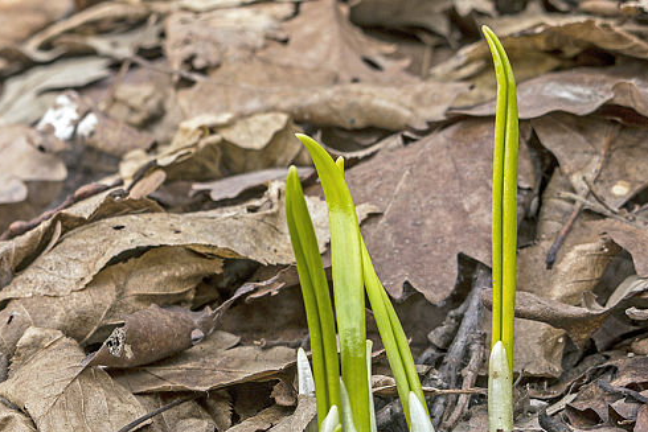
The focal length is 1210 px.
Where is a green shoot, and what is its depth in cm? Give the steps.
Position in the image: (501, 237)
Endpoints: (497, 38), (501, 427)
Size in pixels = sqrt((501 - 497)**2 + (427 - 38)**2) = 389 px
Physical size ~ 8.6 cm
Distance = focal length * physical size / size in pixels = 1210 * 8.6 / 389 = 26.8 cm
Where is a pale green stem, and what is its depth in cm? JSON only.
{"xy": [347, 288], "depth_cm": 26.4}
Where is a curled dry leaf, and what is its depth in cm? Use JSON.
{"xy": [151, 234], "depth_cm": 34.0}
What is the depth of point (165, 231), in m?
0.342
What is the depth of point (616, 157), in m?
0.355
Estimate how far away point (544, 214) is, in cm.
35.0
